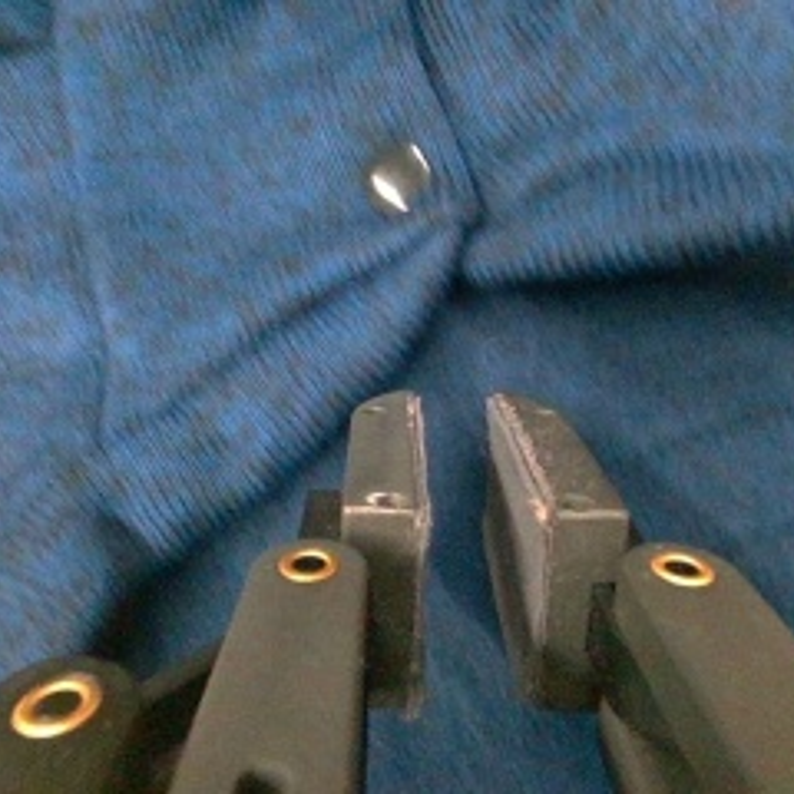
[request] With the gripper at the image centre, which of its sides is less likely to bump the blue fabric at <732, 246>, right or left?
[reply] left
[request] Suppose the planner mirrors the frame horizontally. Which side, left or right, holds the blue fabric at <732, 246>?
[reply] left
